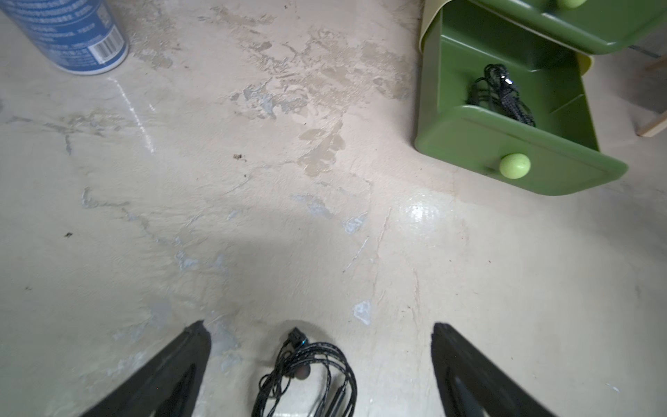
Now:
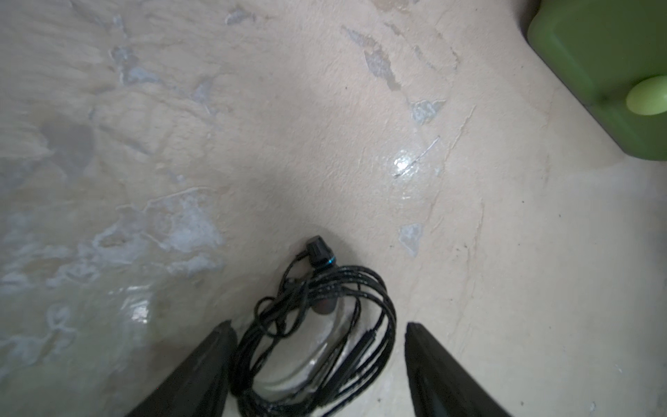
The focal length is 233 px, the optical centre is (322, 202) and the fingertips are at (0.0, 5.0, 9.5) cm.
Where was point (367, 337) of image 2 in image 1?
[339, 392]
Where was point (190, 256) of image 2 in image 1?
[222, 358]
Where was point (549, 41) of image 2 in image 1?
[433, 147]
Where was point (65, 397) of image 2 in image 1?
out of view
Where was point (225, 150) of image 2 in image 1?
[235, 288]
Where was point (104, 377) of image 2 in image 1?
out of view
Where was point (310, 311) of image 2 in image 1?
[294, 378]
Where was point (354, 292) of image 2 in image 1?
[322, 361]
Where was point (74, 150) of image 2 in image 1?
[162, 311]
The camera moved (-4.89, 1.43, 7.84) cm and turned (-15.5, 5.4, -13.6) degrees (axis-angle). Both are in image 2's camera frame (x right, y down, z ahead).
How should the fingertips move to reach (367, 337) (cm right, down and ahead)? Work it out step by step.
Match in image 1: (339, 392)
Lens distortion: small
Without the rotation = (339, 392) rotated by (15.5, -5.4, 13.6) degrees = (284, 302)
Shift in x = 284 - 367 = -83 px
Pixels from centre = 284 - 322 = -38 px
Depth = (focal length * move right - pixels from centre * move ahead) / shift = (233 * (-4.89) - (-38) * 7.84) / (-83) = (-1139.37 - (-297.92)) / (-83) = -841.45 / (-83) = 10.1 cm
Right of the camera ≈ 1.9 cm
Down from the camera ≈ 5.5 cm
From the fingertips = (right, down, depth) - fingertips = (1.9, 5.5, 10.1) - (0.0, 5.0, 9.5) = (1.9, 0.5, 0.6) cm
Between the fingers? yes
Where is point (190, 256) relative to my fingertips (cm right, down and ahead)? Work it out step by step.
Match in image 1: (222, 358)
Lens distortion: small
Without the rotation = (222, 358) rotated by (15.5, -5.4, 13.6) degrees = (184, 258)
Shift in x = 184 - 190 = -6 px, too small to triangulate
Depth ≈ 9.1 cm
Right of the camera = (x - centre x) * depth / focal length = (190 - 322) * 9.1 / 233 = -5.2 cm
Down from the camera = (y - centre y) * depth / focal length = (256 - 202) * 9.1 / 233 = 2.1 cm
From the fingertips = (right, down, depth) - fingertips = (-5.2, 2.1, 9.1) - (0.0, 5.0, 9.5) = (-5.2, -2.9, -0.4) cm
Between the fingers? no
